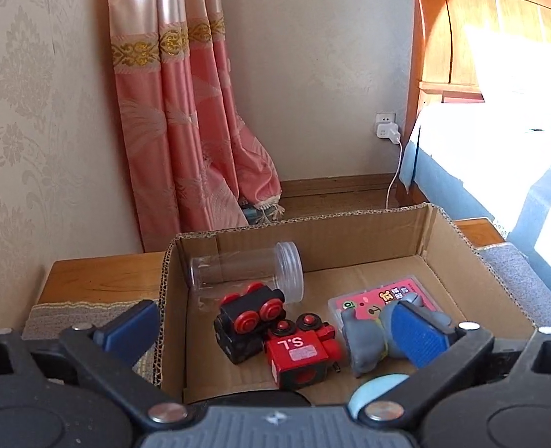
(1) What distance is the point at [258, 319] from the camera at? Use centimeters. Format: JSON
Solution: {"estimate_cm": 25.8}
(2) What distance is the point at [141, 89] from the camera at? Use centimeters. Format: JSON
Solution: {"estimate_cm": 66.9}
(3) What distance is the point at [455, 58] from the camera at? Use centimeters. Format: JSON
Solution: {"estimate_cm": 110.0}
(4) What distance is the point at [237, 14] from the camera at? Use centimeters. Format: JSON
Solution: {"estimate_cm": 111.0}
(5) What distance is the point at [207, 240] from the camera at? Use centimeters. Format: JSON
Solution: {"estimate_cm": 31.4}
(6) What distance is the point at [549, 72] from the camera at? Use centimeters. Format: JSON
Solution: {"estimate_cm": 108.2}
